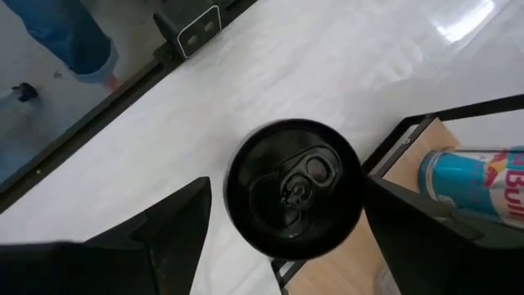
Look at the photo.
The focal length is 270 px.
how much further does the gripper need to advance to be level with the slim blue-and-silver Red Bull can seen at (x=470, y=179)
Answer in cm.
6.2
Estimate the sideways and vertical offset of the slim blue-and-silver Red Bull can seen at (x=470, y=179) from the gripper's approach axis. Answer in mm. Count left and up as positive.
(-129, -26)
